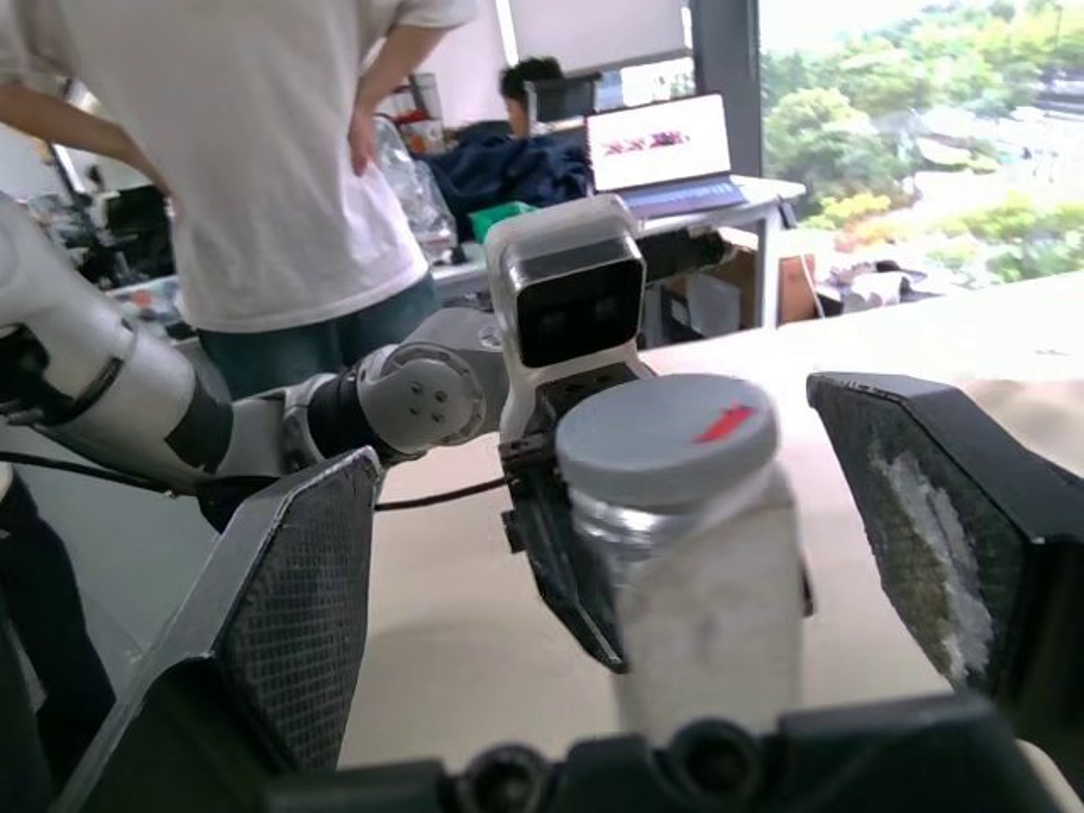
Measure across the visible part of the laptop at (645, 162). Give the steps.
Actual size ≈ 29.7 cm
Endpoints: (591, 172), (726, 149)
Size in pixels = √((726 - 591)² + (172 - 149)²) = 137 px
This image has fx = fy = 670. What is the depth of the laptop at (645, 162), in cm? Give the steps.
Depth = focal length × actual size / size in pixels = 670 × 29.7 / 137 = 145.2 cm
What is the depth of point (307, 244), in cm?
104.6
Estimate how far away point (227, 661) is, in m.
0.062
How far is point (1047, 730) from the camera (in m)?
0.061
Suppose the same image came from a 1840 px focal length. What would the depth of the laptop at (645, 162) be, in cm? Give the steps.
Depth = focal length × actual size / size in pixels = 1840 × 29.7 / 137 = 398.9 cm
